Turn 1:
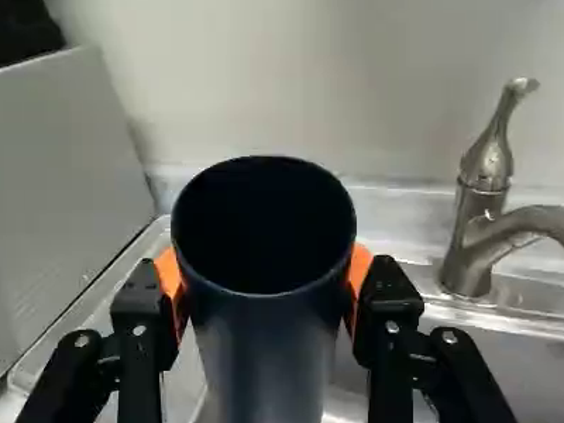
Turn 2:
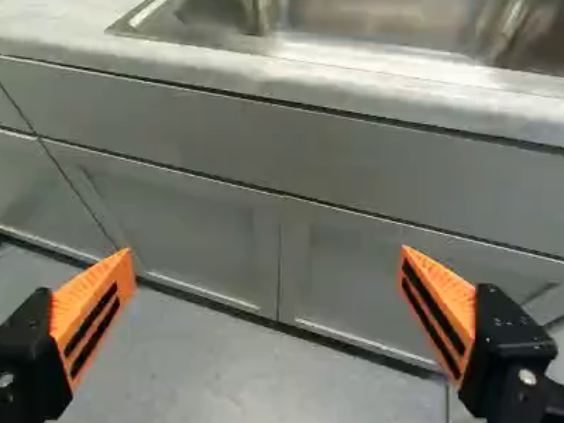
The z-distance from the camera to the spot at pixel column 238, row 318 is 1036 mm.
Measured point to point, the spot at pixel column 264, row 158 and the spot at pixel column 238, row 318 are 716 mm apart.
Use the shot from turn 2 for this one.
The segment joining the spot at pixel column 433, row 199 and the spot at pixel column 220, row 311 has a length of 790 mm.
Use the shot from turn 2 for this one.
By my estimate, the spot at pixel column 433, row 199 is 425 mm from the camera.
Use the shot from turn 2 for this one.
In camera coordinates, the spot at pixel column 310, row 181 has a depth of 456 mm.
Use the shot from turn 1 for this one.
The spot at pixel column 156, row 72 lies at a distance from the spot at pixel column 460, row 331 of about 530 mm.
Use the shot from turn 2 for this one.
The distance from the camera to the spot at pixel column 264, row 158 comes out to 443 mm.
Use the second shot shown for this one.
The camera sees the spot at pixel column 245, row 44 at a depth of 368 mm.
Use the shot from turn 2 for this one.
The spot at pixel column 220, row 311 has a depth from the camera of 1046 mm.
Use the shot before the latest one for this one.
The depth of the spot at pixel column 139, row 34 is 475 mm.
